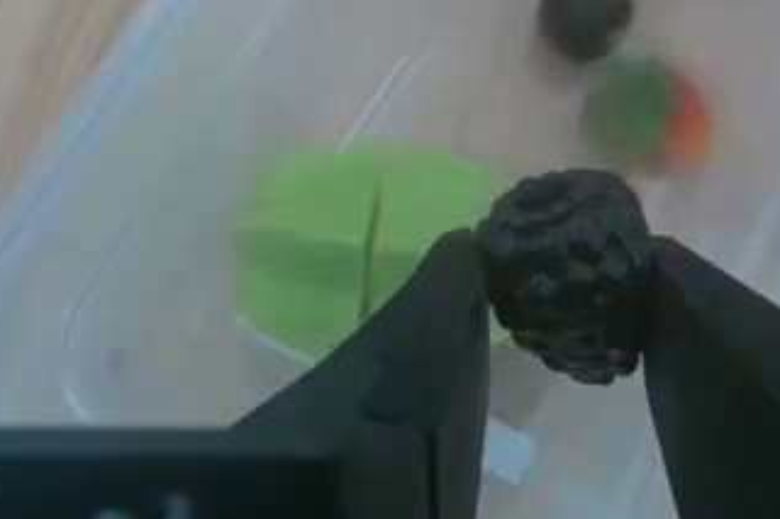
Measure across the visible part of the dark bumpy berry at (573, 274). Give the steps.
Real size: about 2.7 cm
Opposite edges: (550, 174), (600, 383)
Size in pixels = sqrt((600 - 550)^2 + (383 - 174)^2) = 215 px
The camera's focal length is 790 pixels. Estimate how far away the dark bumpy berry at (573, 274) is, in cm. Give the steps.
Distance from the camera = focal length * real size / size in pixels = 790 * 2.7 / 215 = 9.9 cm
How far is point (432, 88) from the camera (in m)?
0.220
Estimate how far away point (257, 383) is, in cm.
19.9
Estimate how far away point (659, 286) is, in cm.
9.3
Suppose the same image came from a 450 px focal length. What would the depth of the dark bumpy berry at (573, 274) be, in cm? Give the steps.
Distance from the camera = focal length * real size / size in pixels = 450 * 2.7 / 215 = 5.7 cm
